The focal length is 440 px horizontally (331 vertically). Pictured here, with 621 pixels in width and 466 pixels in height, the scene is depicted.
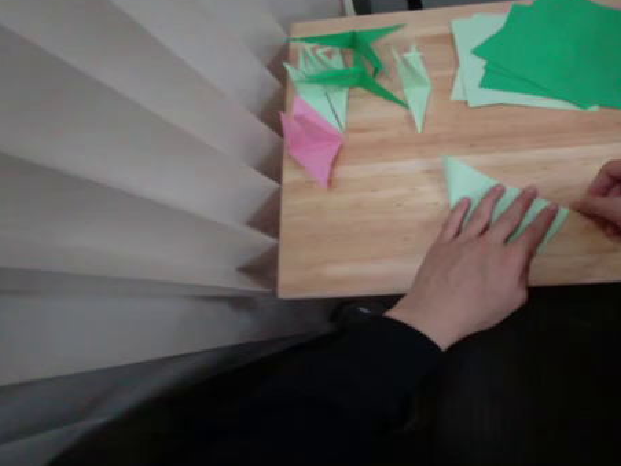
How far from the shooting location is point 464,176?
0.375 m

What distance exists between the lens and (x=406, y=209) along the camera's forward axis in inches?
15.48

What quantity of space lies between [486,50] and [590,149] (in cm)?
18.0

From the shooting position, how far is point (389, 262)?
0.387m

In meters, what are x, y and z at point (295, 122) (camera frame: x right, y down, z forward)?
(-0.012, -0.136, 0.420)

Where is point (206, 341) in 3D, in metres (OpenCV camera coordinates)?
(-0.079, 0.118, 0.410)

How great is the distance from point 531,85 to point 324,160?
0.744 feet

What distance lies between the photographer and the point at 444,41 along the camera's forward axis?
1.415ft

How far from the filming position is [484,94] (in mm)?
395

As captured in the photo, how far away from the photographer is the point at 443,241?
0.350 metres

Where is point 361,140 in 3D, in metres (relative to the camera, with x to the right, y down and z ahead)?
(0.049, -0.121, 0.431)

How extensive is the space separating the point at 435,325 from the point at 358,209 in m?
0.169

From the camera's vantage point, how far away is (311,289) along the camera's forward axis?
16.18 inches

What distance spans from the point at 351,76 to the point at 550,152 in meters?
0.221

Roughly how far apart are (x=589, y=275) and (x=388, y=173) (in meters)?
0.220

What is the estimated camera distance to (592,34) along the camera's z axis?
0.372m

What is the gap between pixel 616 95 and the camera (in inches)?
13.65

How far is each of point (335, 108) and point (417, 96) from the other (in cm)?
8.6
